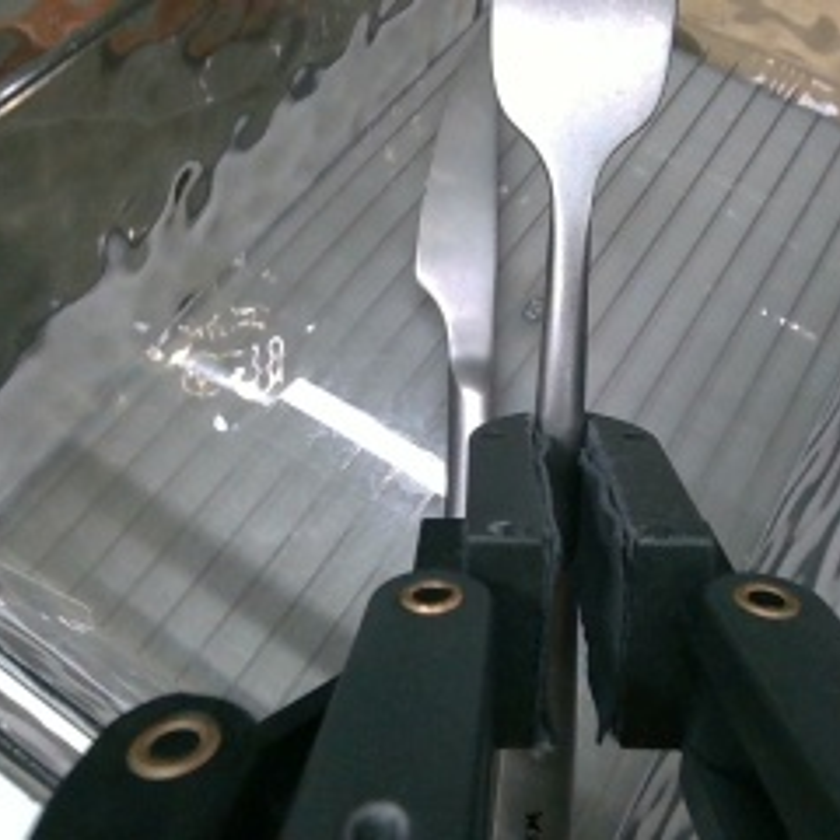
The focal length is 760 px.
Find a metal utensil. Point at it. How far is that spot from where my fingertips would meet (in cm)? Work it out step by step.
Where the fingertips would meet: pixel (538, 464), depth ≈ 11.2 cm
Metal utensil: pixel (456, 218), depth ≈ 20.6 cm
Ahead = object depth − fingertip depth = 20.6 − 11.2 = 9.4 cm
Right of the fingertips ≈ -1.5 cm
Down from the fingertips ≈ -6.1 cm
Distance = √(ahead² + right² + down²) = √(9.4² + (-1.5)² + (-6.1)²) = 11.3 cm
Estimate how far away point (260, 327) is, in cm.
19.0
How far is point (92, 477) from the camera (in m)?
0.17
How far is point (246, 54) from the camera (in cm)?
16.4
